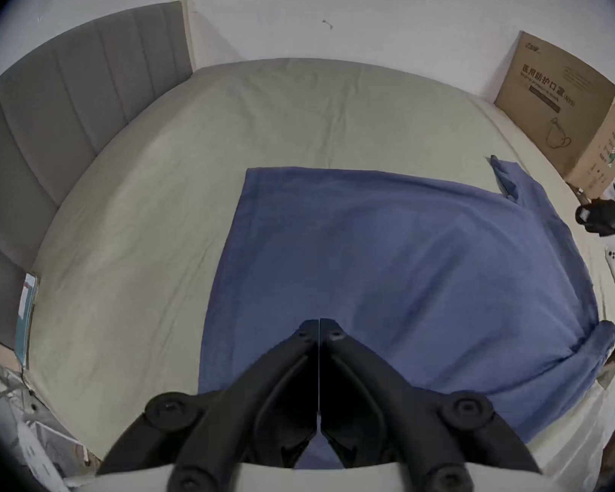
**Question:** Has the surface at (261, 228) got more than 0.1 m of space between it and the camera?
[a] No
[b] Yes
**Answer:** b

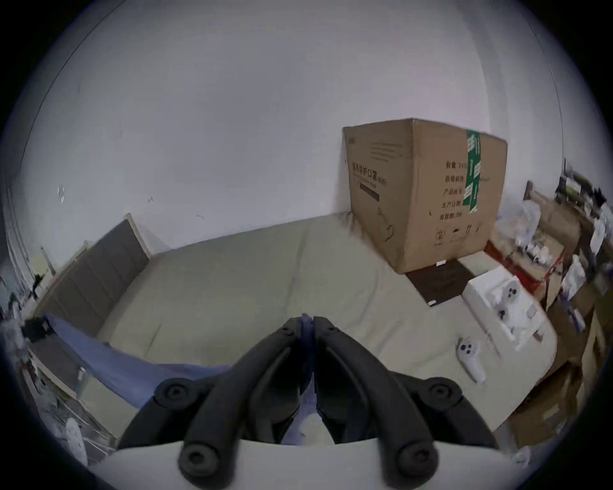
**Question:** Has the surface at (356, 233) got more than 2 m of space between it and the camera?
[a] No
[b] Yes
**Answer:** a

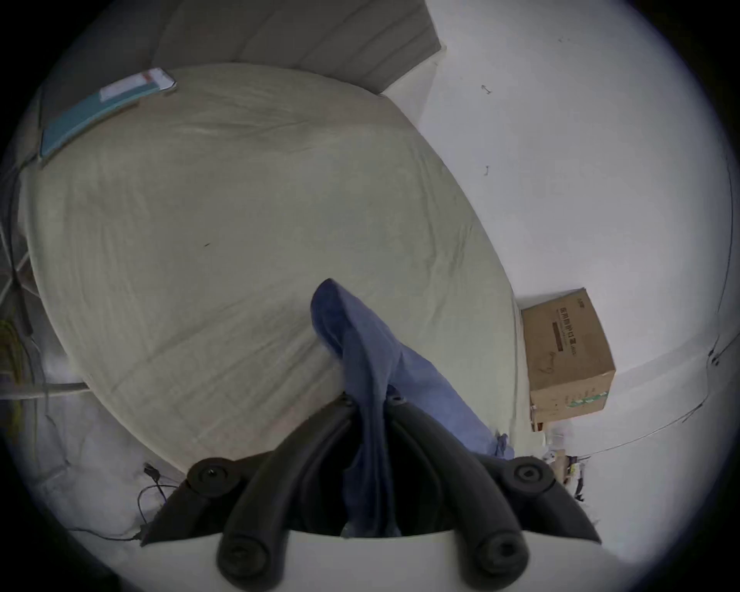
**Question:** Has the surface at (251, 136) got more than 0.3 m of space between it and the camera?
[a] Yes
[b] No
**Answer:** b

